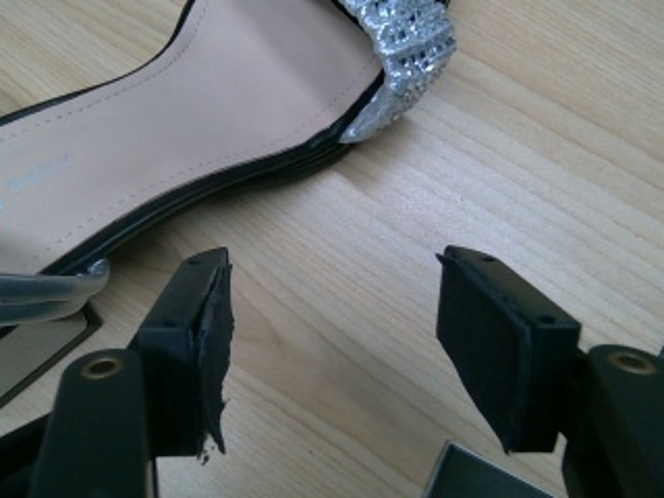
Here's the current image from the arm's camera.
| more distant of point x=469, y=25 / point x=30, y=160 | point x=469, y=25 |
| point x=658, y=156 depth (from camera) | 6.6 inches |
| point x=640, y=256 distance from lens | 6.3 inches |
| point x=602, y=146 distance from viewpoint | 6.6 inches |
| point x=602, y=146 / point x=640, y=256 distance | 1.6 inches |
| depth of point x=621, y=152 | 6.6 inches |
| point x=227, y=164 observed depth | 5.1 inches |
